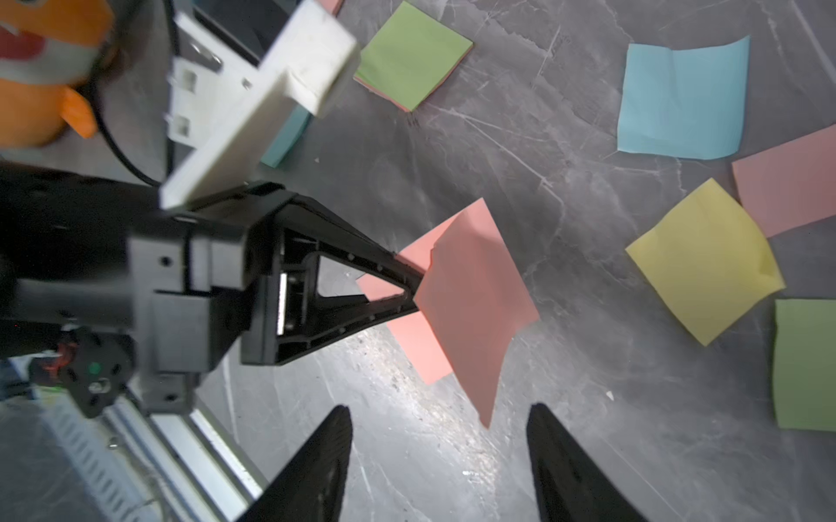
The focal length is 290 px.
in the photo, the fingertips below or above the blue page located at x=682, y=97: below
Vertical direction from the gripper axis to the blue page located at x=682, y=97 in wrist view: up
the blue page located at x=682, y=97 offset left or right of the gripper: 0.176 m to the right
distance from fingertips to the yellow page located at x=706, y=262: 0.211 m
